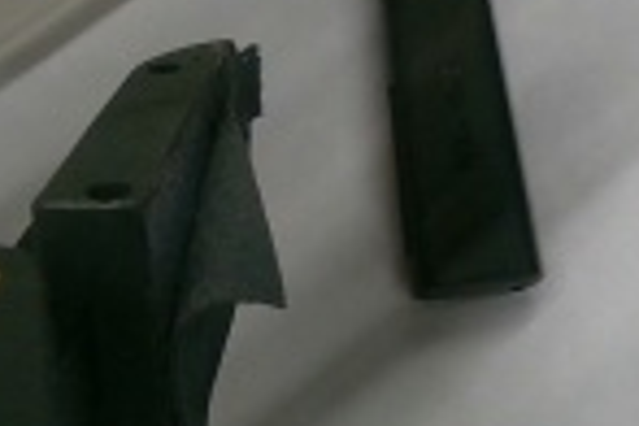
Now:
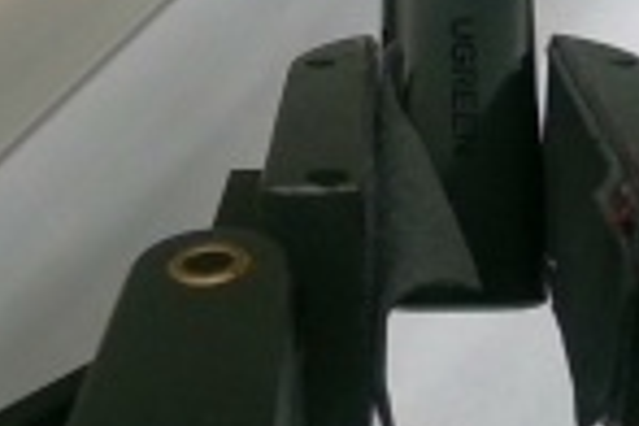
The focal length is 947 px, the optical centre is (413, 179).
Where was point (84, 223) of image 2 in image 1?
hidden
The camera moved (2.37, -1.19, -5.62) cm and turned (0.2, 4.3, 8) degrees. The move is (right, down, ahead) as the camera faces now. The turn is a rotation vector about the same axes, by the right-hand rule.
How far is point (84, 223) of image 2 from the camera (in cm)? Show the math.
In image 1: hidden, so can't triangulate
Depth by eye ≈ 19.2 cm
